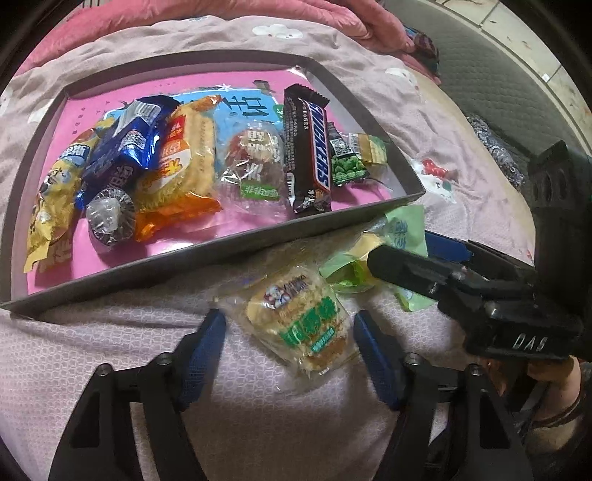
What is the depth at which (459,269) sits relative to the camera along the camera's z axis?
85 mm

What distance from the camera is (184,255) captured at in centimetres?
8.9

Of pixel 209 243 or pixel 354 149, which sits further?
pixel 354 149

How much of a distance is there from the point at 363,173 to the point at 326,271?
0.249 ft

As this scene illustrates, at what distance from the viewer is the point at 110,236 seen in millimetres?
76

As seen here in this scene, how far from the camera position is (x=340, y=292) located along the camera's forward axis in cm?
13.6

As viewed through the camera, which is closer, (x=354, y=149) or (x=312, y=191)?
(x=312, y=191)

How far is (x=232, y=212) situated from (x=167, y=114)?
76 mm

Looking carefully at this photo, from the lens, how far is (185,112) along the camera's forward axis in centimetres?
11.2

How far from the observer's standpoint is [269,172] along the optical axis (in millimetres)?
116

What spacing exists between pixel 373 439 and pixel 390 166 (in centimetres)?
21.2

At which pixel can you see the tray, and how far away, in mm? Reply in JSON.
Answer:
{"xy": [229, 246], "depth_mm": 101}

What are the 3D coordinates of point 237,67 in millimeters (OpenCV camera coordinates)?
(-62, -213, 192)

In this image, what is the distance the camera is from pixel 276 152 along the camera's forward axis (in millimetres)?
118

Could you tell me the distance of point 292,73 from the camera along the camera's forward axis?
215 mm

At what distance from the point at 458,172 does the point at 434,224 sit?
18.8 centimetres

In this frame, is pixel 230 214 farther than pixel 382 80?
No

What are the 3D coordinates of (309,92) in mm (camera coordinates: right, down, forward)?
(11, -97, 112)
